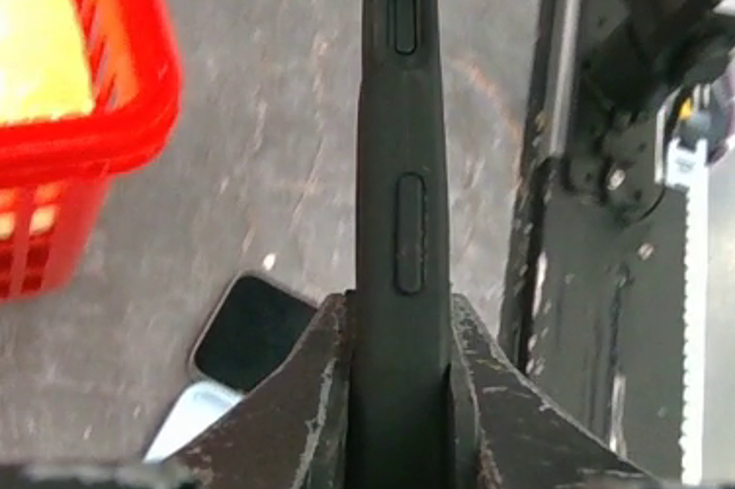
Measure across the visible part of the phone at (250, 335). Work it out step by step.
True size ~ 6.5 cm
Edges: (223, 384), (280, 285)
Size in pixels = sqrt((280 - 223)**2 + (384 - 285)**2) = 114 px
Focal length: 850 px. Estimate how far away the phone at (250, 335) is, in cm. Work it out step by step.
Depth = focal length * true size / size in pixels = 850 * 6.5 / 114 = 48.5 cm
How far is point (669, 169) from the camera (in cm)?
63.2
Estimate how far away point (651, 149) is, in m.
0.619
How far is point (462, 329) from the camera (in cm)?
12.1
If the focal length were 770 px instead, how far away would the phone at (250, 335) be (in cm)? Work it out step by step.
Depth = focal length * true size / size in pixels = 770 * 6.5 / 114 = 43.9 cm
